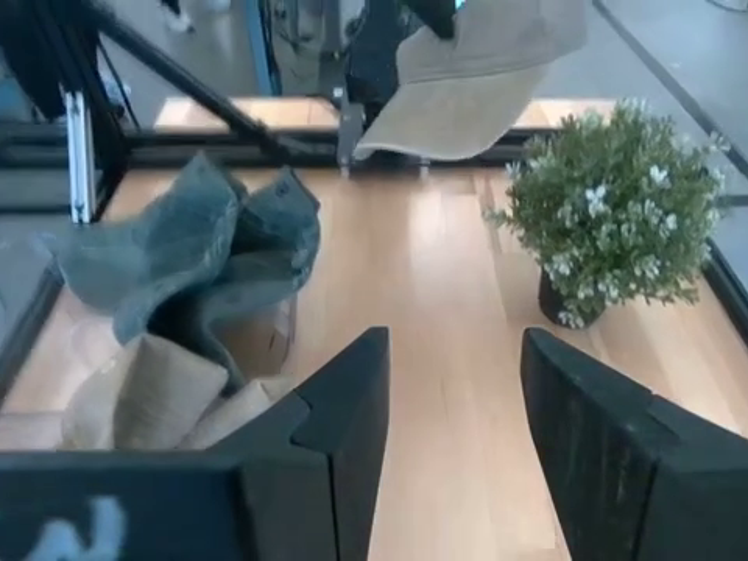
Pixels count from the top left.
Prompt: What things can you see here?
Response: I can see a potted plant, a crumpled blue-green cloth, some beige fabric, a wooden tabletop, a dark frame and dark gripper jaws.

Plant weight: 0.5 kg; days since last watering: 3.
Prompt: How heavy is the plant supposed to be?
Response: The plant is listed as weighing 0.5 kg.

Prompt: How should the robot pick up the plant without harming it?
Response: It should grip the pot gently rather than the leaves and keep it upright while lifting.

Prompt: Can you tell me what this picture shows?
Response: It shows a robot gripper's view of a wooden table with crumpled fabric on one side and a bushy potted plant on the other.

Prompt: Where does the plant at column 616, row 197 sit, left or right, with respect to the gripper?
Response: right

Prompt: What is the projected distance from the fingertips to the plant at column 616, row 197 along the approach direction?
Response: 28.9 cm

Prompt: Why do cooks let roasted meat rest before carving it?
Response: Resting lets the juices settle and thicken, so less of them runs out when the meat is cut.

